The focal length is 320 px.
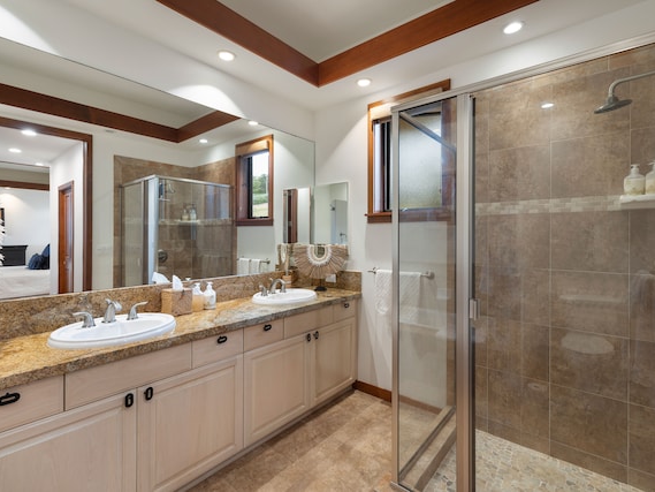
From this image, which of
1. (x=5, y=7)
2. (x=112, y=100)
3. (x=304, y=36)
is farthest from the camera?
(x=304, y=36)

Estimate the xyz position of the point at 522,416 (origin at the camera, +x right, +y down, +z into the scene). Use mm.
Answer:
(1186, 1038, 1980)

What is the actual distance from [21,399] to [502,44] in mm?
2931

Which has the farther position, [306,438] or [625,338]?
[306,438]

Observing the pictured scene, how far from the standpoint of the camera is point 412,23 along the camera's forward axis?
6.65 ft

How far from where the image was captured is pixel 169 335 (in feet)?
5.03

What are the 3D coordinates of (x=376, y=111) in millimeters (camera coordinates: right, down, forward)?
(401, -1089, 2628)

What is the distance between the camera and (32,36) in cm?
153

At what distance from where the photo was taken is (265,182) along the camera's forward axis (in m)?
2.71

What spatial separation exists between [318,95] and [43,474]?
2.76m

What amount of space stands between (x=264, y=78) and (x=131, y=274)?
1.64 metres

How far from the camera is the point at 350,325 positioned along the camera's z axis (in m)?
2.72

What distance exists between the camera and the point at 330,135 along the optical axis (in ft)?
9.72

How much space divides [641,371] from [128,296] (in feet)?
8.93

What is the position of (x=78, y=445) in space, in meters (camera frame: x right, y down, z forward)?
(-0.97, 0.78, 1.27)

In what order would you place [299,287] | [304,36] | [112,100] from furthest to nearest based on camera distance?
[299,287], [304,36], [112,100]

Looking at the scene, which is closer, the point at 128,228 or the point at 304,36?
the point at 128,228

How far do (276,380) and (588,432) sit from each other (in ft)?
5.86

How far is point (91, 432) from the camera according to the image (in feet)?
4.27

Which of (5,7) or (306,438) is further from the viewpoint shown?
(306,438)

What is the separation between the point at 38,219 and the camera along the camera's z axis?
1609 mm

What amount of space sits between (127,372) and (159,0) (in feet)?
5.77

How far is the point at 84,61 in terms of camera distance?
5.53 ft
